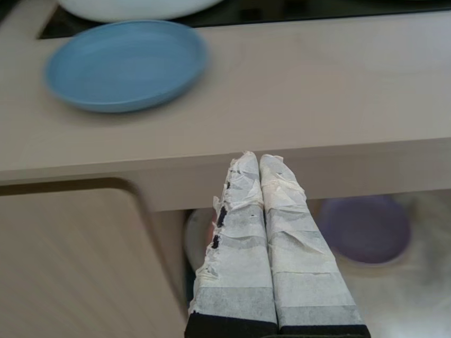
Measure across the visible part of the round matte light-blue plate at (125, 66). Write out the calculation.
Actual size ~ 19.0 cm
Edges: (46, 80), (207, 53)
Size in pixels = sqrt((207 - 46)**2 + (80 - 53)**2) = 163 px
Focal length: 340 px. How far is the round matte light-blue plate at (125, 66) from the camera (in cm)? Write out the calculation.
Distance from the camera = focal length * actual size / size in pixels = 340 * 19.0 / 163 = 39.6 cm
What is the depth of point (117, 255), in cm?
46.1
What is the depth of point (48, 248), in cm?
44.0
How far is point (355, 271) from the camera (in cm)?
69.2
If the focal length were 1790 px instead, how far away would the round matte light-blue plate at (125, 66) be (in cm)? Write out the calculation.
Distance from the camera = focal length * actual size / size in pixels = 1790 * 19.0 / 163 = 208.7 cm
